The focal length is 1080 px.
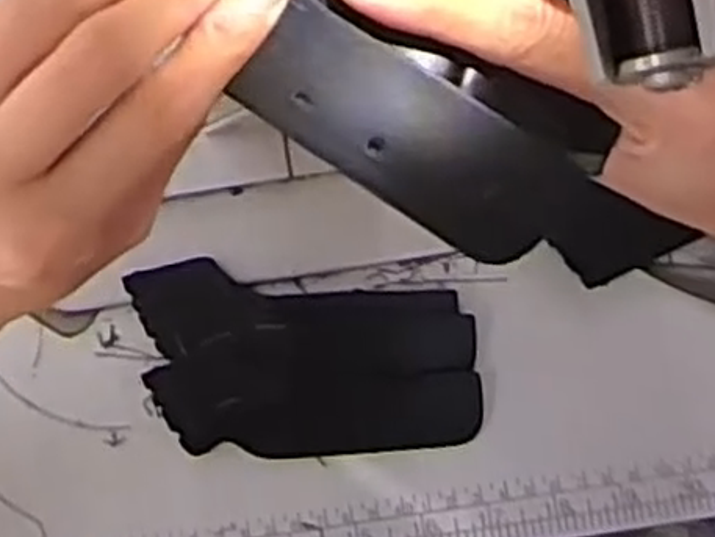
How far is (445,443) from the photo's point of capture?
432mm

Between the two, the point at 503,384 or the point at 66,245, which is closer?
the point at 66,245

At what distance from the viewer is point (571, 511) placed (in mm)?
432

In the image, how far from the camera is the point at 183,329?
1.384 feet

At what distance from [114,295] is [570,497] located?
197 mm

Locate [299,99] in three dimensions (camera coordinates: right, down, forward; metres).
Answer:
(-0.013, -0.038, 0.241)

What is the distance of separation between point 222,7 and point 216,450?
0.755ft

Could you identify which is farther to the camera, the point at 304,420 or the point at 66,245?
the point at 304,420

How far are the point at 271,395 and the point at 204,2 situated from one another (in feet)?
0.721

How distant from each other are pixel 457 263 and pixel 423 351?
0.039 meters

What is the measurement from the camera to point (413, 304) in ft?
1.429

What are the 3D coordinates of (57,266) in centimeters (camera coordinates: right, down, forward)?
(-6.6, 0.0, 23.4)

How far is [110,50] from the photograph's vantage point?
0.218 meters

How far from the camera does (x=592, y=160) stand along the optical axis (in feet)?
0.837

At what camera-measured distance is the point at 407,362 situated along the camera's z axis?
43.3 centimetres

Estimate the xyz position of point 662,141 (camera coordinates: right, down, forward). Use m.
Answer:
(0.067, -0.028, 0.243)

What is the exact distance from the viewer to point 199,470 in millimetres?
424

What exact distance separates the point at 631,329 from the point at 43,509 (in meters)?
0.248

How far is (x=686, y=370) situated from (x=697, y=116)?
0.763 ft

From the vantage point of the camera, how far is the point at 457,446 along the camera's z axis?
433 millimetres
